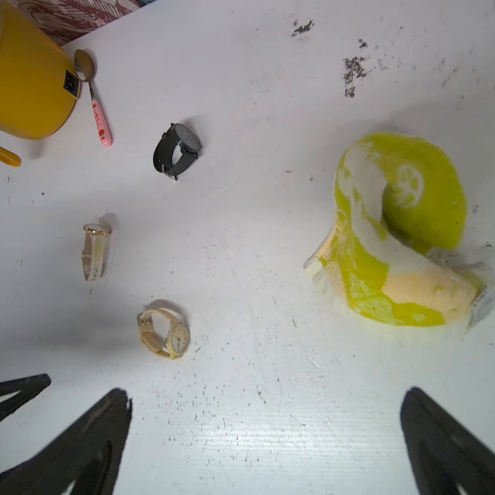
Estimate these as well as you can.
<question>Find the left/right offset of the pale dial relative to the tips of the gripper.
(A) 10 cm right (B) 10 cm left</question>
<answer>(B)</answer>
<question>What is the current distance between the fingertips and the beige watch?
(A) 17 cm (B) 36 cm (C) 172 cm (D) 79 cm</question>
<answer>(B)</answer>
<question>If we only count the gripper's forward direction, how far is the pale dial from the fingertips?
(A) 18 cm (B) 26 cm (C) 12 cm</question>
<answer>(A)</answer>
